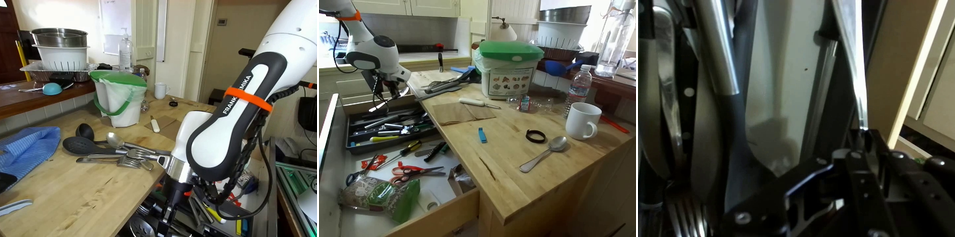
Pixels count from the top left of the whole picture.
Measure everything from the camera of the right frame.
Which lies at a shorter distance from the camera: pixel (841, 86) or pixel (665, 152)? Use a full sentence.

Between pixel (841, 86) and pixel (665, 152), the one more in the foreground is pixel (665, 152).

Depth to pixel (758, 83), please. Use a full sentence.

Along the camera's viewing axis, pixel (758, 83) is 23.6 centimeters out.

Find the real distance, not the image one, between pixel (896, 90) and pixel (761, 66). Use a full sentence.

The straight-line distance between pixel (896, 90) and pixel (761, 66) is 12.6 centimeters.

Which object has the greater depth, pixel (914, 134) or pixel (686, 200)? Use a full sentence.

In terms of distance to the camera, between pixel (914, 134) and pixel (686, 200) the larger belongs to pixel (914, 134).

Please report the distance between the lens and pixel (761, 66). Use a full sentence.

Pixel (761, 66) has a depth from the camera of 23.0 centimeters.

Give the depth of pixel (896, 90) relative to the camera. Use a full sentence.

Pixel (896, 90) sits 20.9 centimeters from the camera.

